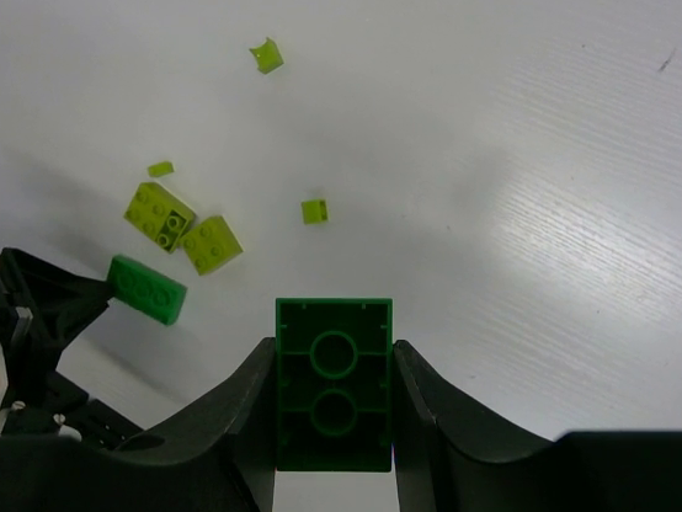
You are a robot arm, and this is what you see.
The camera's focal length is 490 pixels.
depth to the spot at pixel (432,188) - 0.320 metres.
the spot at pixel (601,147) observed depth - 0.291 metres.
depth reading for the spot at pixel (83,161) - 0.388 metres.
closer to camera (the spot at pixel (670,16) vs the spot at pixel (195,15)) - The spot at pixel (670,16).
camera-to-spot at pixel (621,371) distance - 0.302 metres.
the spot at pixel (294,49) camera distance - 0.333 metres.
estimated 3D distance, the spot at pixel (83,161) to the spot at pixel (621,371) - 0.420 metres.
